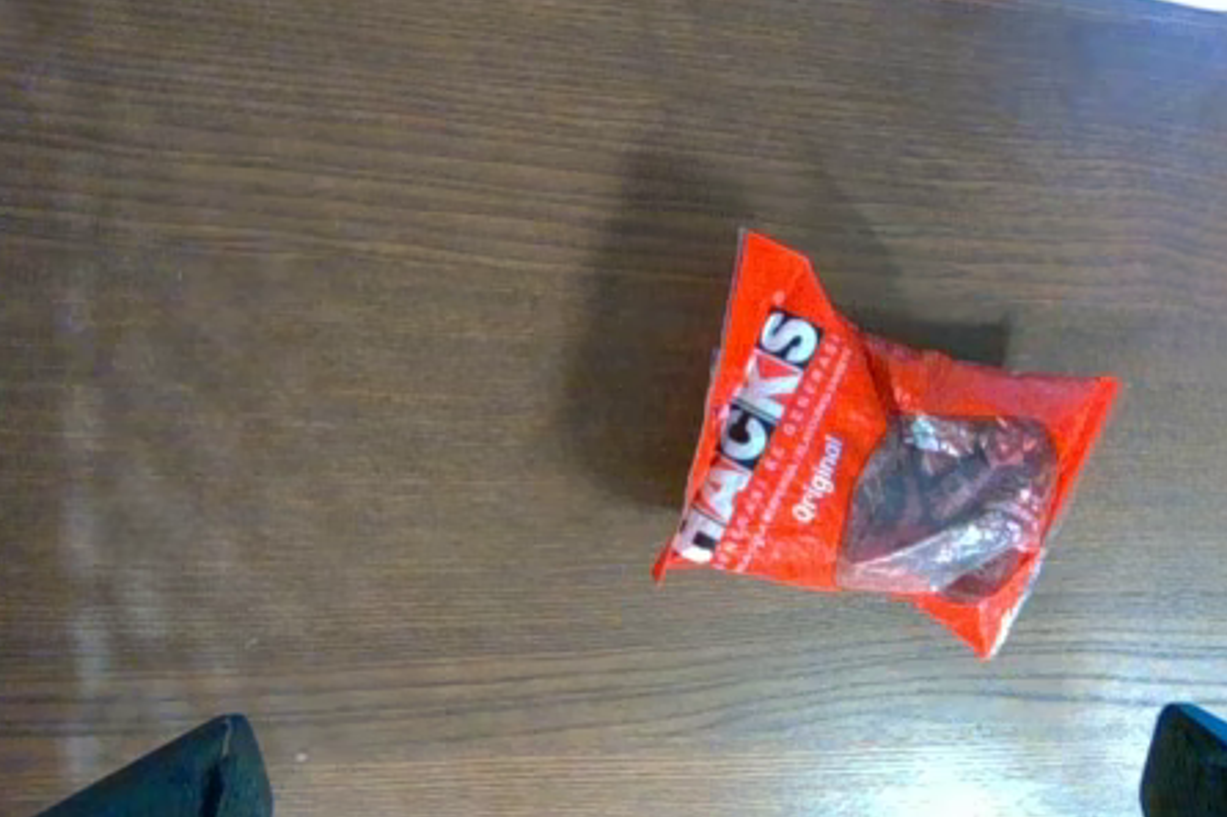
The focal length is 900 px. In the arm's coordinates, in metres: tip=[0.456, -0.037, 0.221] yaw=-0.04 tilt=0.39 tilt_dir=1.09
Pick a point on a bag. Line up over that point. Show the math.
Bag: at (889, 458)
Going straight down, the gripper lands at: (598, 473)
Gap right in the picture ≈ 0.097 m
Gap up in the picture ≈ 0.009 m
Picture right, in the arm's axes = (cos(yaw), sin(yaw)) = (cos(-0.04), sin(-0.04)) = (0.999, -0.040)
Picture up, in the arm's axes = (-sin(yaw), cos(yaw)) = (0.040, 0.999)
Move = gap right * picture right + gap up * picture up = 0.097 * (0.999, -0.040) + 0.009 * (0.040, 0.999) = (0.097, 0.005) m
Goal = tip + move = (0.456, -0.037) + (0.097, 0.005) = (0.553, -0.032) m
Distance to move = sqrt(0.097^2 + 0.005^2) = 0.097 m
Lined up before moving (within 0.02 m)? 0.097 >= 0.02, so no
